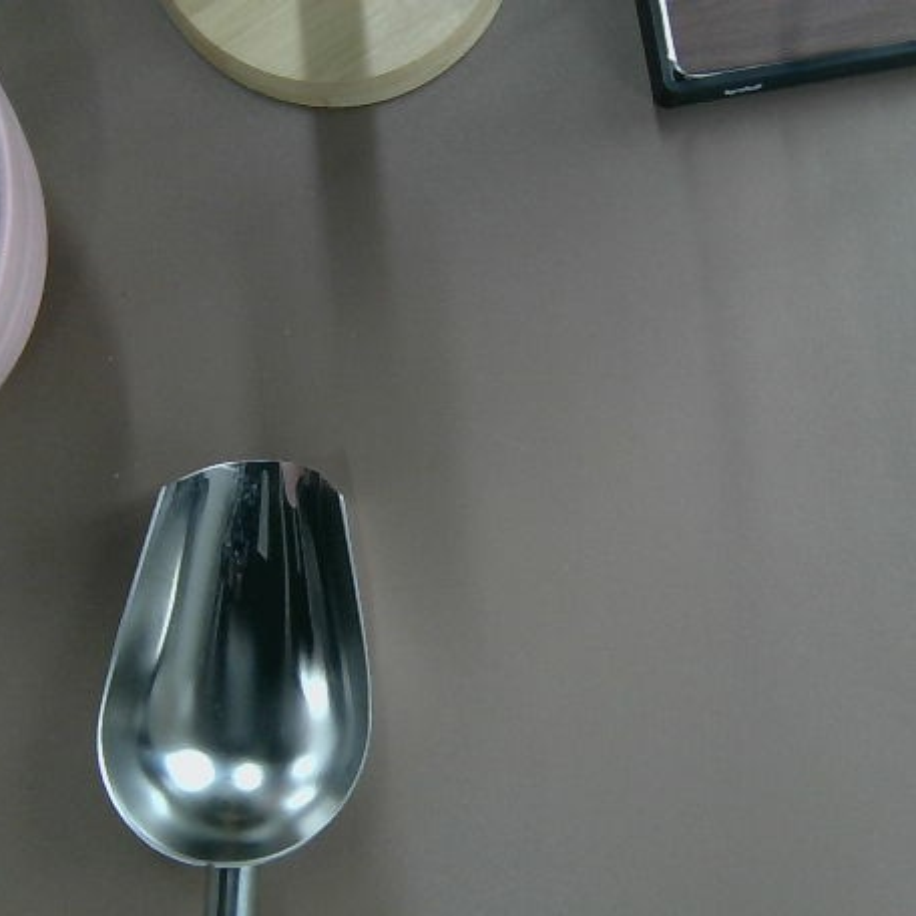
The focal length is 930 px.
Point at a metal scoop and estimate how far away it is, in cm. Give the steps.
Location: (234, 718)
Opposite edges: (101, 713), (368, 713)
Size in the image = 368 - 101 = 267 px
True size ≈ 9.7 cm
Depth = focal length * true size / size in the image = 930 * 9.7 / 267 = 33.8 cm
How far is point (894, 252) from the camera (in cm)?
39.4
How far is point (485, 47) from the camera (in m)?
0.39
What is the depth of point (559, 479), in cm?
38.7
